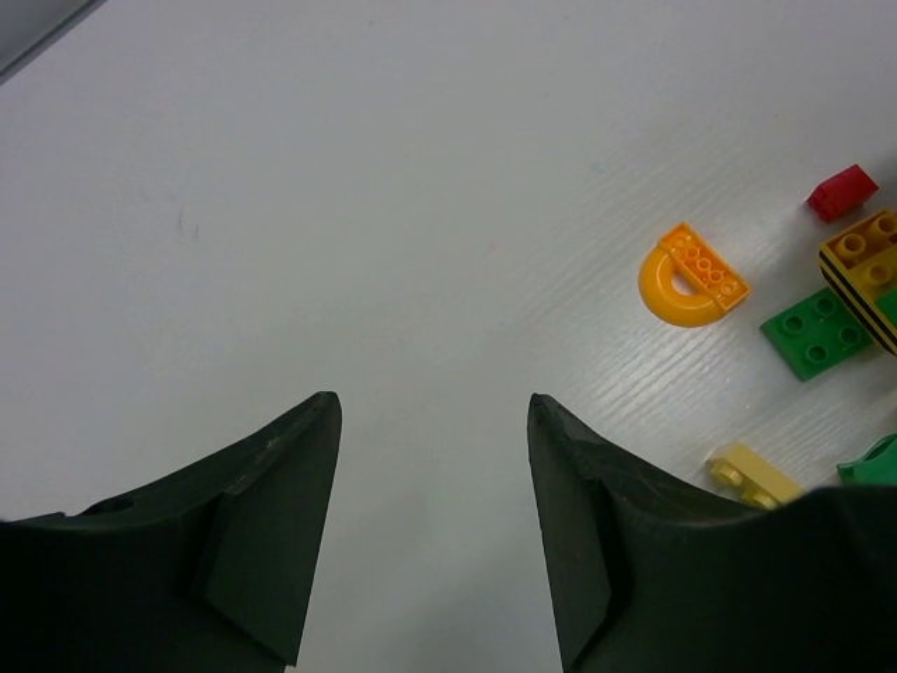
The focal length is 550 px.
- Is the gripper's right side, from the camera's view, the side facing the red lego at <845, 189>?
[1] no
[2] yes
- 2
- If you read the image row by row starting at the bottom edge, which of the red lego at <845, 189> or the green square lego at <817, 332> comes up first?
[1] the green square lego
[2] the red lego
- 1
